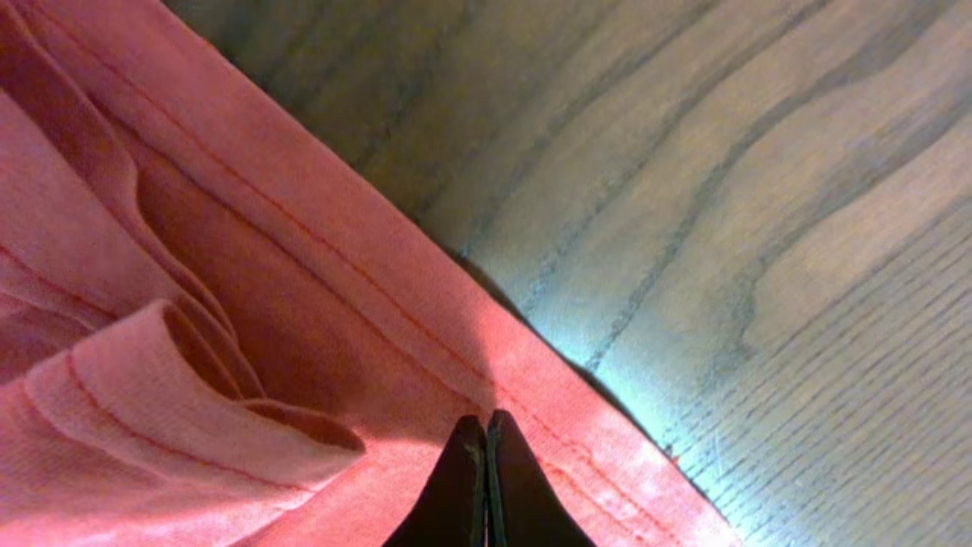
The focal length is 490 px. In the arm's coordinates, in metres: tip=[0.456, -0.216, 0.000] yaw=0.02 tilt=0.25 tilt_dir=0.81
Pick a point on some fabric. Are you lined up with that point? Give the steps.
Fabric: at (254, 347)
Spot straight below the gripper: (474, 431)
Gap right in the image ≈ -0.041 m
Gap up in the image ≈ 0.022 m
Image right, in the arm's axes = (cos(yaw), sin(yaw)) = (cos(0.02), sin(0.02)) = (1.000, 0.020)
Image up, in the arm's axes = (-sin(yaw), cos(yaw)) = (-0.020, 1.000)
Move = gap right × image right + gap up × image up = -0.041 × (1.000, 0.020) + 0.022 × (-0.020, 1.000) = (-0.041, 0.021) m
Target = tip + move = (0.456, -0.216) + (-0.041, 0.021) = (0.415, -0.195) m
Distance to move = √((-0.041)² + 0.021²) = 0.046 m
Lined up (within 0.02 m)? 0.046 ≥ 0.02, so no
